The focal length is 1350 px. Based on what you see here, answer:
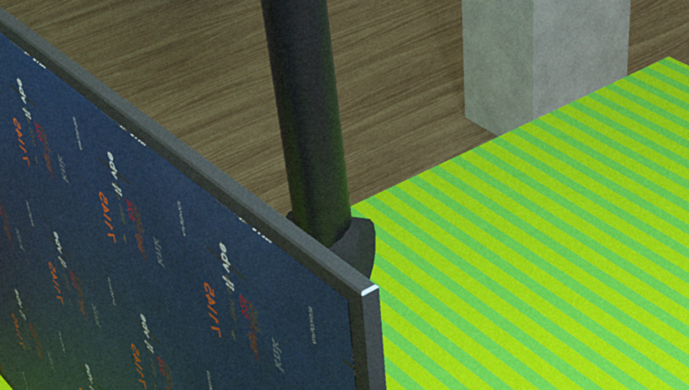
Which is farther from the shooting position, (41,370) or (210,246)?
(41,370)

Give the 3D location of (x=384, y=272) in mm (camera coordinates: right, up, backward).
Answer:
(39, -75, -1313)

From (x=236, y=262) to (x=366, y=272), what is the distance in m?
0.522

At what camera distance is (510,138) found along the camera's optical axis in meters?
1.497

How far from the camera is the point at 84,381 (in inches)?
33.52

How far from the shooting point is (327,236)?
1.053 metres

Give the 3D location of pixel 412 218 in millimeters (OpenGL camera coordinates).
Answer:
(70, -24, -1385)

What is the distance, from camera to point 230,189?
557mm

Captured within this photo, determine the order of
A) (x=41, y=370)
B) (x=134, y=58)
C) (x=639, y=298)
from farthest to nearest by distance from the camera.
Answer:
(x=134, y=58) → (x=639, y=298) → (x=41, y=370)

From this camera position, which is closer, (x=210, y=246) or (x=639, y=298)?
(x=210, y=246)

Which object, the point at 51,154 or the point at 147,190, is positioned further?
the point at 51,154

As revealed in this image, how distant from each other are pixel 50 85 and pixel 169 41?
268.9 centimetres

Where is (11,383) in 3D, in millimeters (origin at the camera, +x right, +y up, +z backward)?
(-252, -143, -1024)

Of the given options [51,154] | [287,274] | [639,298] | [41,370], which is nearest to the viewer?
[287,274]

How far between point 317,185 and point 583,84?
1.836m

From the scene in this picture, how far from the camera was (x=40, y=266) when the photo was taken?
829 millimetres

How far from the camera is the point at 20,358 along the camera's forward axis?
3.172ft

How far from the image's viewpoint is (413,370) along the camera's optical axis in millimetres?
1193

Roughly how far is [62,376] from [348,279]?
0.442 m

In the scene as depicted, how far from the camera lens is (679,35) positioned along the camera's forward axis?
124.62 inches

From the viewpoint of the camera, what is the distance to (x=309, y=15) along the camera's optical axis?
93.6 centimetres

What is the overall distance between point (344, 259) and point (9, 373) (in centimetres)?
26.9

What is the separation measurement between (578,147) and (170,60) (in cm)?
192.0
